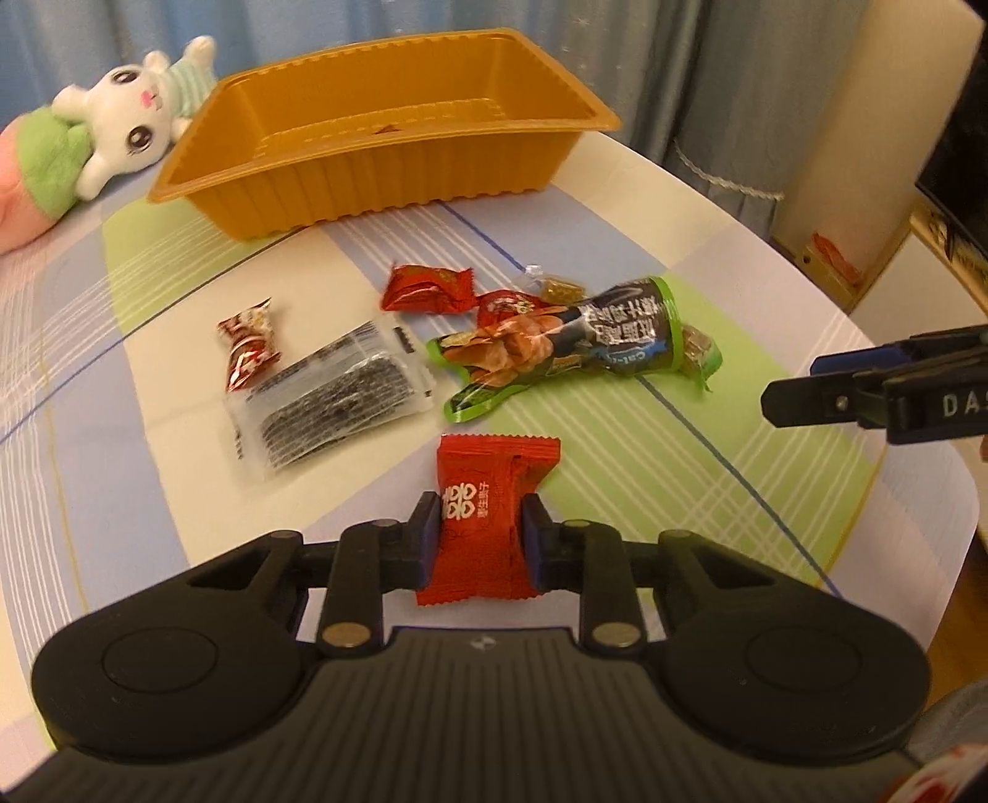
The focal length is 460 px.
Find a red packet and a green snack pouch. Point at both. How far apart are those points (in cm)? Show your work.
Red packet: pixel (485, 472), depth ≈ 15.3 cm
Green snack pouch: pixel (625, 330), depth ≈ 19.6 cm
Gap across the image ≈ 8.3 cm
Depth gap = 19.6 - 15.3 = 4.3 cm
Straight-line distance = √(gap across the image² + depth gap²) = √(8.3² + 4.3²) = 9.3 cm
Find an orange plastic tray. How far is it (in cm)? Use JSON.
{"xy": [365, 126], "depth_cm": 33.7}
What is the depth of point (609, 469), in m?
0.190
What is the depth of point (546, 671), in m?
0.053
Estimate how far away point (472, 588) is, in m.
0.139
